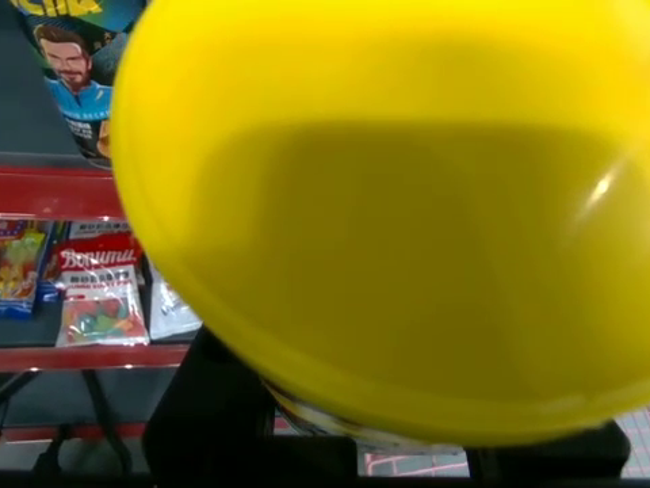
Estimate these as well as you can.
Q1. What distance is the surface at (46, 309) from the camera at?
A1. Along the camera's viewing axis, the surface at (46, 309) is 65.9 cm out.

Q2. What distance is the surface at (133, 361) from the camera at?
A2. Along the camera's viewing axis, the surface at (133, 361) is 68.2 cm out.

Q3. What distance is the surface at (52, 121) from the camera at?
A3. Along the camera's viewing axis, the surface at (52, 121) is 32.9 cm out.

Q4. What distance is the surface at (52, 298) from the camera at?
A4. Along the camera's viewing axis, the surface at (52, 298) is 66.5 cm out.

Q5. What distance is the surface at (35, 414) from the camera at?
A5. Along the camera's viewing axis, the surface at (35, 414) is 94.8 cm out.

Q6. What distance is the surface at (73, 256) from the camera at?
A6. Along the camera's viewing axis, the surface at (73, 256) is 67.1 cm out.

